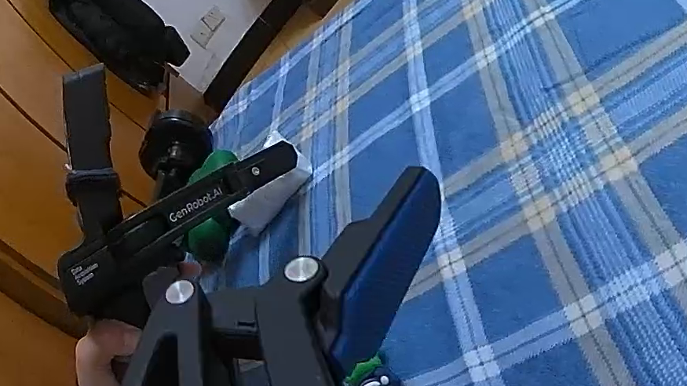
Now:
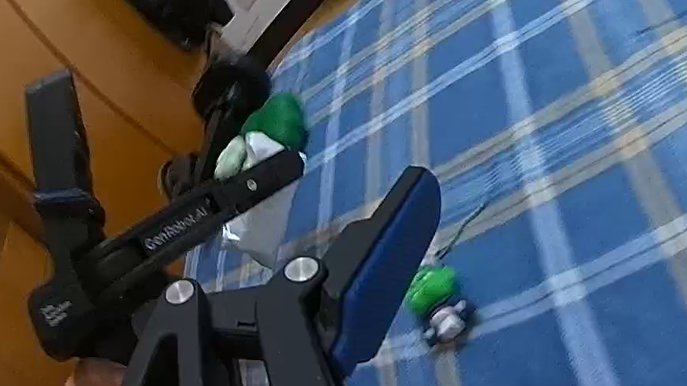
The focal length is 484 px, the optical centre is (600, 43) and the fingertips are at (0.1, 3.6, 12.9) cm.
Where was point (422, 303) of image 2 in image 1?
[352, 376]
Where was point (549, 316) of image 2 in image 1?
out of view
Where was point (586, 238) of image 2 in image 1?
[498, 314]
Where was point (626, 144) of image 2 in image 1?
[534, 215]
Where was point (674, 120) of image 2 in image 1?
[582, 188]
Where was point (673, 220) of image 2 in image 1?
[582, 297]
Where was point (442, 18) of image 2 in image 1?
[363, 71]
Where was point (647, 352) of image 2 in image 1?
out of view
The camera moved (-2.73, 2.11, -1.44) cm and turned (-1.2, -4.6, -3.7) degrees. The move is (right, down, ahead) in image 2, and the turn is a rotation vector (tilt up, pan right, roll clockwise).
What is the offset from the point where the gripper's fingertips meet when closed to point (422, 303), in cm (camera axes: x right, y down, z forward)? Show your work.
Same point in image 1: (352, 376)
Lens distortion: too large to triangulate
Depth ≈ 17.3 cm
Right of the camera ≈ -7.5 cm
Down from the camera ≈ 11.0 cm
From the fingertips = (right, down, depth) - fingertips = (-7.5, 11.0, 17.3) - (0.1, 3.6, 12.9) = (-7.6, 7.4, 4.4) cm
Would closing now pinch that exact spot? no
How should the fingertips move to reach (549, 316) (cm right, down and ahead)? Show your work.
Same point in image 1: out of view, so can't triangulate
Depth ≈ 16.6 cm
Right of the camera ≈ -2.0 cm
Down from the camera ≈ 10.6 cm
From the fingertips = (right, down, depth) - fingertips = (-2.0, 10.6, 16.6) - (0.1, 3.6, 12.9) = (-2.1, 7.0, 3.7) cm
Would closing now pinch that exact spot? no
